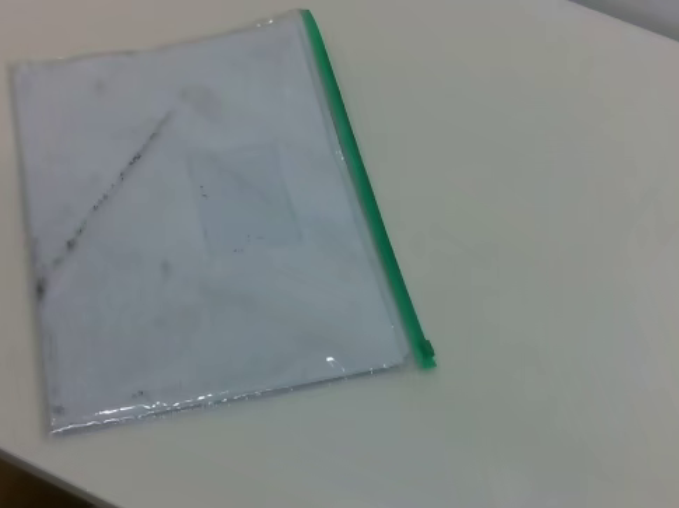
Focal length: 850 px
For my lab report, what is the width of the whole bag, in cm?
22.7 centimeters.

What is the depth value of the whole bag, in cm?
56.3 centimeters.

